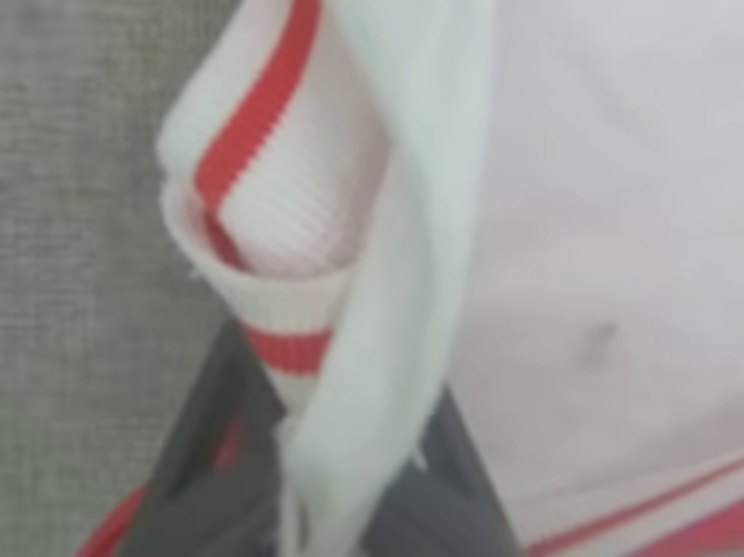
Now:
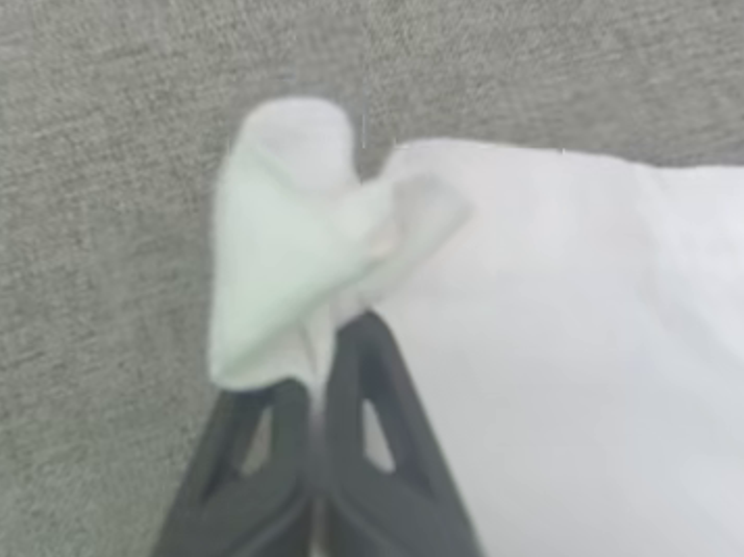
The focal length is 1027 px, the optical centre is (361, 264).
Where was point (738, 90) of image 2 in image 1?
out of view
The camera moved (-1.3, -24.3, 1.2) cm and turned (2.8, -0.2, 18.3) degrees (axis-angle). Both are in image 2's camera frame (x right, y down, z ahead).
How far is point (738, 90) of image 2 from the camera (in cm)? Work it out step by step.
Match in image 1: out of view, so can't triangulate
Depth by eye ≈ 19.6 cm
